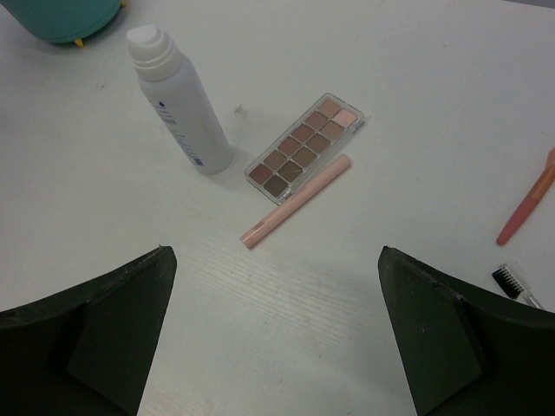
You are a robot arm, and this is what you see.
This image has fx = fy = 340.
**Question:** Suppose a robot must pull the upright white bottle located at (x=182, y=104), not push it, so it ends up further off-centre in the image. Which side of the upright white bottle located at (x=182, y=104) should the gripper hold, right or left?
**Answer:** left

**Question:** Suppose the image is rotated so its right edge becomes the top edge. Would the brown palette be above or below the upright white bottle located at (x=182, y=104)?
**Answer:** above

